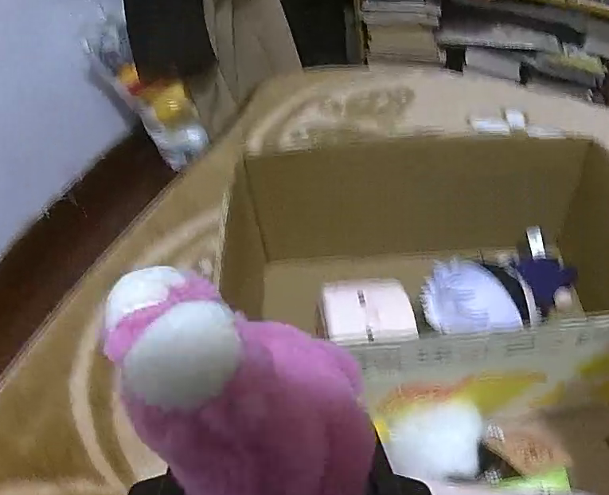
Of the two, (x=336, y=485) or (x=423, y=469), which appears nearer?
(x=336, y=485)

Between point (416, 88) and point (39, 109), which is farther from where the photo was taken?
point (39, 109)

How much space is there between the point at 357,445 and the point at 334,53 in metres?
1.301

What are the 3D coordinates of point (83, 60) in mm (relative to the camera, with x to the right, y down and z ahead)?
(-551, -497, 1107)

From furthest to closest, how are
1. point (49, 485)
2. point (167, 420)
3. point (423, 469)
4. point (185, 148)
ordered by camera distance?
point (185, 148)
point (49, 485)
point (423, 469)
point (167, 420)

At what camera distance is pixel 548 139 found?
0.971 ft

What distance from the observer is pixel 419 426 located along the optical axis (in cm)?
23.7

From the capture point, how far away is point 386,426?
24.6cm

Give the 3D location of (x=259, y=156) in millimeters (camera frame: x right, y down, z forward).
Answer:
(-27, -57, 305)

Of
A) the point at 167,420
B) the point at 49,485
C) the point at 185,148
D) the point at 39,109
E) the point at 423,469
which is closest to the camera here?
the point at 167,420

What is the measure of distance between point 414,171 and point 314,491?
0.265m

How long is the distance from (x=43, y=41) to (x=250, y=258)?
1.018 meters

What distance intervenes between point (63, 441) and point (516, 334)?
11.84 inches

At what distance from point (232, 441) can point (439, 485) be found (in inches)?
7.57

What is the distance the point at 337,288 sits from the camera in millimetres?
291

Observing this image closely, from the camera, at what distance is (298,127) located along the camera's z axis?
0.573 meters

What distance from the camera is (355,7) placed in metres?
1.139

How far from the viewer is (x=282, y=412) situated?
3.21 inches

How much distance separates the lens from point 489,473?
0.755 ft

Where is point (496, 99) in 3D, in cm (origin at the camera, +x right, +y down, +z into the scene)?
(24.1, -19.2, 56.9)

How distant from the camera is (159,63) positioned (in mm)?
1078

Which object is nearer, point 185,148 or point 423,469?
point 423,469

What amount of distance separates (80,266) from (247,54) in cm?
68.0
